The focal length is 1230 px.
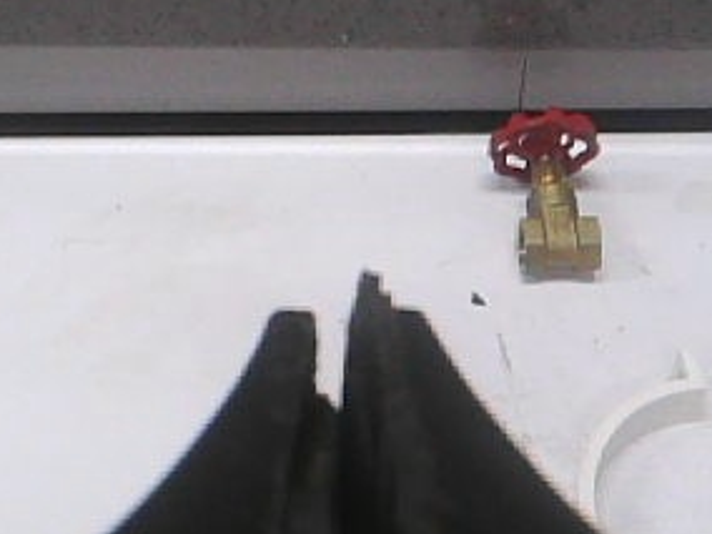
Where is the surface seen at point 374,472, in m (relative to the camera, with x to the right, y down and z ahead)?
(0.001, 0.016, 0.100)

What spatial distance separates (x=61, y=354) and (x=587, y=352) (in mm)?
217

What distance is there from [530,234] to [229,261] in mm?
134

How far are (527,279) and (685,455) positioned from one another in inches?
4.07

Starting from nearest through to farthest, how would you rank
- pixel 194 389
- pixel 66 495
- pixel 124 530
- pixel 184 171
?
pixel 124 530 → pixel 66 495 → pixel 194 389 → pixel 184 171

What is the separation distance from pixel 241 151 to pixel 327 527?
51.6 cm

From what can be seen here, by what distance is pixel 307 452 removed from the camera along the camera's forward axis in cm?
10.1

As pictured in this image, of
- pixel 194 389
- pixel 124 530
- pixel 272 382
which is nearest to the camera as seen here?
pixel 124 530

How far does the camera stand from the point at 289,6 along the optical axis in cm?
56.2

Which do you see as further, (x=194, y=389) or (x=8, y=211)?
(x=8, y=211)

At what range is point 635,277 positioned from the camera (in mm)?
546

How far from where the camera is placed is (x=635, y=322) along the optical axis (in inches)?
20.84

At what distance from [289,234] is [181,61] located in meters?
0.10

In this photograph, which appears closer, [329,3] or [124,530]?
[124,530]

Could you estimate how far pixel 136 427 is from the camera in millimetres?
489

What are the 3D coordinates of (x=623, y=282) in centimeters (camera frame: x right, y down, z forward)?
(11.7, 0.6, 54.5)

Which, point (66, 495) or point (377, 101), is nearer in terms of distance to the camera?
point (66, 495)

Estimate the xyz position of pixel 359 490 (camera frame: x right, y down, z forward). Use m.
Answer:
(0.000, 0.019, 0.108)

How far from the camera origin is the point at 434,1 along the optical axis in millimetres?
562

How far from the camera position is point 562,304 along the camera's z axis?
536 millimetres

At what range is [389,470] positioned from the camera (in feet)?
0.30

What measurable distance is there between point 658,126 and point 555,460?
8.41 inches

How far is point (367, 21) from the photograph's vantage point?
571 millimetres
